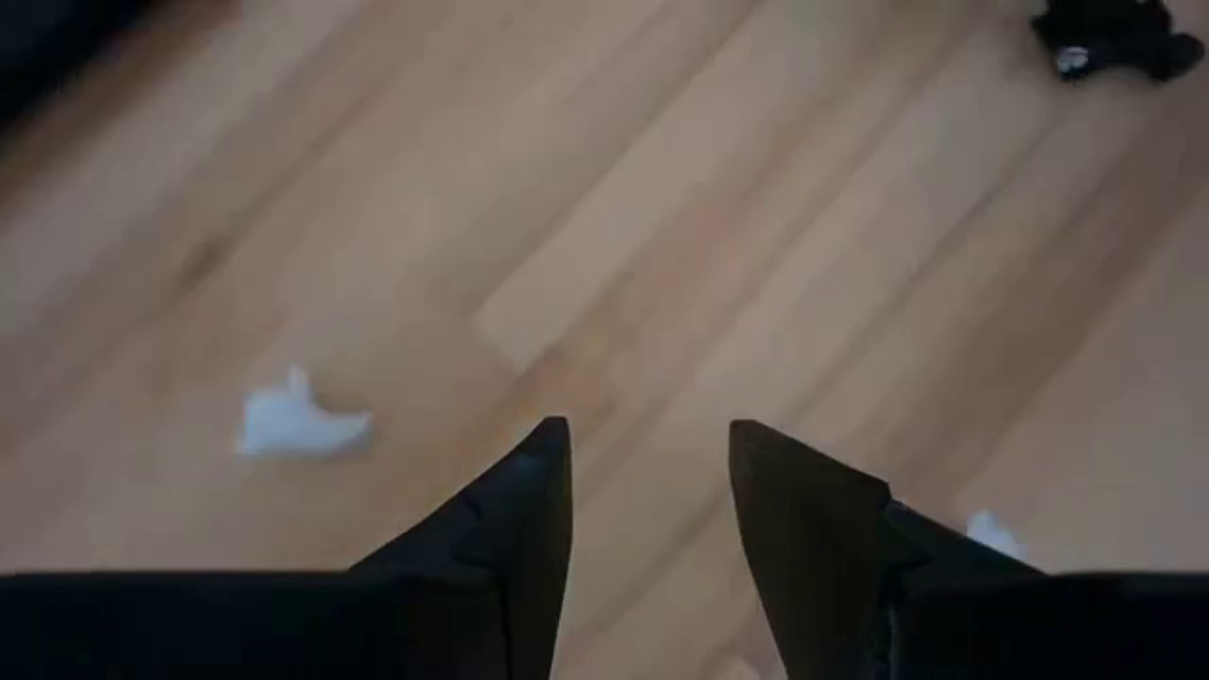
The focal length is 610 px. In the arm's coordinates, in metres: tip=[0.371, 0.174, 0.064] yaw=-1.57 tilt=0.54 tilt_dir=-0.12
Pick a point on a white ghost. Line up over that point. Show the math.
White ghost: pixel (291, 427)
Going straight down, the gripper lands at: (628, 456)
Error right in the picture: about -0.091 m
Error up in the picture: about 0.007 m
Picture right, in the arm's axes = (cos(yaw), sin(yaw)) = (cos(-1.57), sin(-1.57)) = (0.001, -1.000)
Picture up, in the arm's axes = (-sin(yaw), cos(yaw)) = (1.000, 0.001)
Move = error right * picture right + error up * picture up = -0.091 * (0.001, -1.000) + 0.007 * (1.000, 0.001) = (0.007, 0.091) m
Goal = tip + move = (0.371, 0.174) + (0.007, 0.091) = (0.378, 0.265) m
Length of the move = sqrt(0.007^2 + 0.091^2) = 0.091 m
Lined up already (within 0.02 m)? 0.091 >= 0.02, so no
